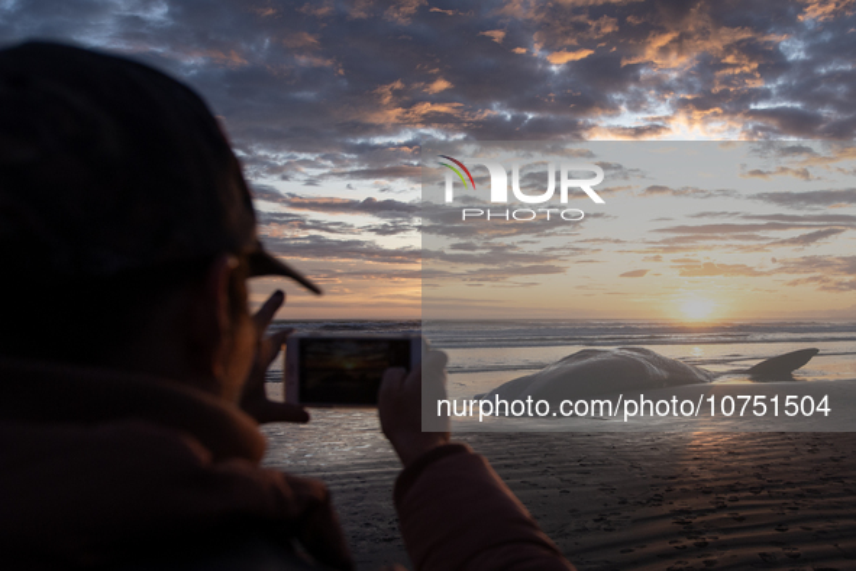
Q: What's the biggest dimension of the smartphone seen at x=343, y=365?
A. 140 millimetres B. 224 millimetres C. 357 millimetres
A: A. 140 millimetres
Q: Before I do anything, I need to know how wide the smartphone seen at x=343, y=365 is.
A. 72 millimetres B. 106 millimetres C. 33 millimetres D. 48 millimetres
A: A. 72 millimetres
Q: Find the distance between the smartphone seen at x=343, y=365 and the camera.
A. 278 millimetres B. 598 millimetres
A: B. 598 millimetres
